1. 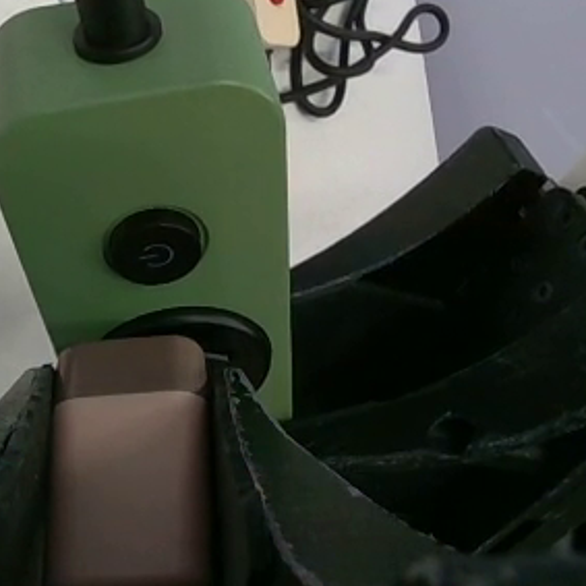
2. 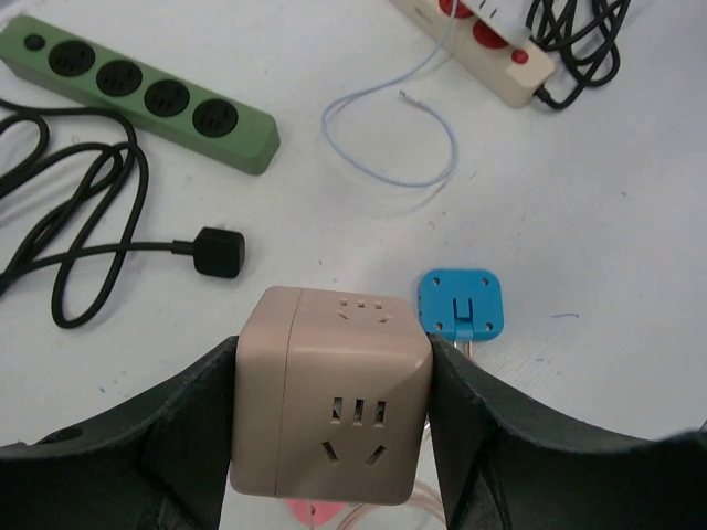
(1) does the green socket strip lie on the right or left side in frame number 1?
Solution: left
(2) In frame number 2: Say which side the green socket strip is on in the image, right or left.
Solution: left
